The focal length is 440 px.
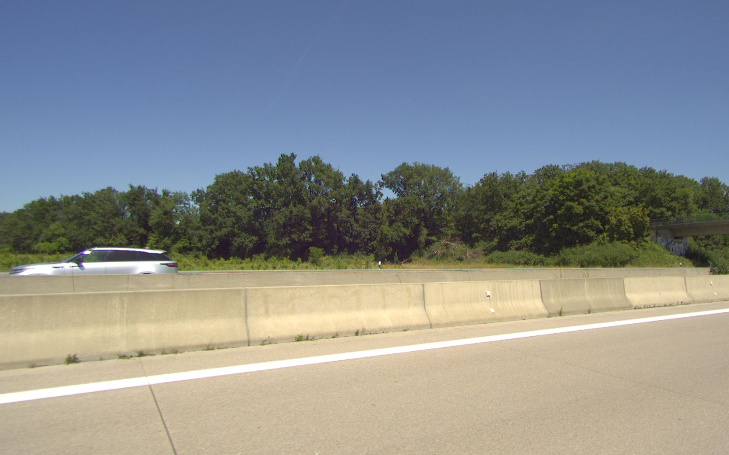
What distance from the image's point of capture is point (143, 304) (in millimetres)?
5846

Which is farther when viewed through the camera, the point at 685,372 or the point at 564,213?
the point at 564,213

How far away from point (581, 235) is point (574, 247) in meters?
3.08

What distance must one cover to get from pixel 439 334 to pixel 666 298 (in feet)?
31.2

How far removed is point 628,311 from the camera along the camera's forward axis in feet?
35.1

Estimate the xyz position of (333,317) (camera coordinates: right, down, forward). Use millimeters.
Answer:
(-524, 1464, 7324)

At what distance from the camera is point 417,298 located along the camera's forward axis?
8.44 meters

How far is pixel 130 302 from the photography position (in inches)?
228

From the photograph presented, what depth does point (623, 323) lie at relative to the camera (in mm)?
8944

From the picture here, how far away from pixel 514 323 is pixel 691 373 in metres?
3.40

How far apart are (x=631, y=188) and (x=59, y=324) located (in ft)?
306

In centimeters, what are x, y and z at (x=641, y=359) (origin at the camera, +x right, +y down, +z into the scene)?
(380, 175, 607)

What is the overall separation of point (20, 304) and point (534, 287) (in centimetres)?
961

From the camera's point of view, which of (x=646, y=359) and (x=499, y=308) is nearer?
(x=646, y=359)

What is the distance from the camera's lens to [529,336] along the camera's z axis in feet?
24.1

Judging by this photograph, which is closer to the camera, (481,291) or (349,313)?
(349,313)

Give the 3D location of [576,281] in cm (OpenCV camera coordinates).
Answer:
(534, 134, 1120)

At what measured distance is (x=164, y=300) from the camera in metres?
6.01

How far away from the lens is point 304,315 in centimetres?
708

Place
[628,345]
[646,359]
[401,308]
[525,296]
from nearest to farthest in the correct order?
1. [646,359]
2. [628,345]
3. [401,308]
4. [525,296]

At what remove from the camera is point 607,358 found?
601 cm

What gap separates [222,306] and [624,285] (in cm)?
1104

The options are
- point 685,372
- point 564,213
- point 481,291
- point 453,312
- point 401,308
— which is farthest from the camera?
point 564,213
